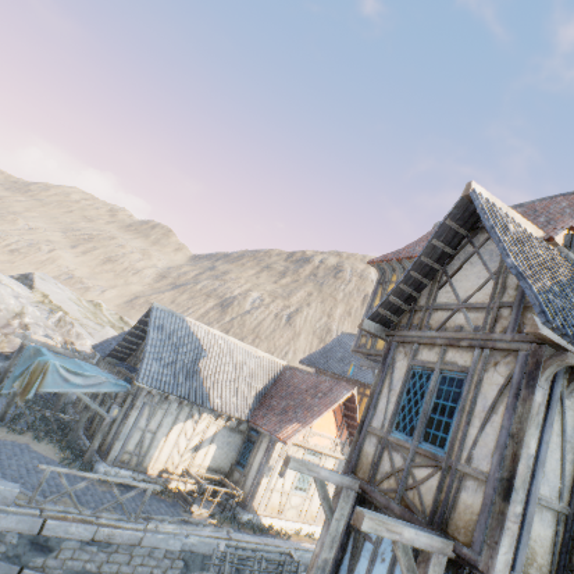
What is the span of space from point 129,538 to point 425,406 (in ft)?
34.6

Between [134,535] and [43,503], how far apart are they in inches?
105

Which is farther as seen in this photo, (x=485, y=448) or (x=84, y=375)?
(x=84, y=375)

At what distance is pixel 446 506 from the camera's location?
642 cm

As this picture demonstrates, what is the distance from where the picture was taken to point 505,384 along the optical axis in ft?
20.7

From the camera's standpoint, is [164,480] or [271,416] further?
[271,416]

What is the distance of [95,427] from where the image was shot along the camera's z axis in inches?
798

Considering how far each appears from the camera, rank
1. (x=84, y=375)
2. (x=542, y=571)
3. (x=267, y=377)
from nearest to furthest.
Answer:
1. (x=542, y=571)
2. (x=84, y=375)
3. (x=267, y=377)

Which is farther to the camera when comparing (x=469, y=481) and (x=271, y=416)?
(x=271, y=416)

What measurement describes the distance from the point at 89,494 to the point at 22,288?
28.6 metres

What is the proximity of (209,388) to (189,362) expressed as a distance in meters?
1.41

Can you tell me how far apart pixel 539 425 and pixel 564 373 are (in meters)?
0.87

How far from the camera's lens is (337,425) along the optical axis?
67.2 feet

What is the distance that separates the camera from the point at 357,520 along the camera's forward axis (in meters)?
5.70

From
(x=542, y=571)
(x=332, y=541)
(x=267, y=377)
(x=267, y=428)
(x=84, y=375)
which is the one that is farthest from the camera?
(x=267, y=377)

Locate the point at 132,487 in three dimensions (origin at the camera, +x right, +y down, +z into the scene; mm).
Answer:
(-5470, 7271, 17860)

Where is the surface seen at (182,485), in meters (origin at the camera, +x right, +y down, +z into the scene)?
(-3.98, 7.88, 19.18)

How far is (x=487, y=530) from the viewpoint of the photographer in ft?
18.7

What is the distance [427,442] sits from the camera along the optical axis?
7.34 meters

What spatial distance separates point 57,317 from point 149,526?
918 inches

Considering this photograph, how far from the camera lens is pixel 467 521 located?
6004mm

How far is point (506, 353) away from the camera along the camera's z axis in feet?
21.5

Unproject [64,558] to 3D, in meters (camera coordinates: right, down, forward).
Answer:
(-5.71, 7.09, 13.24)
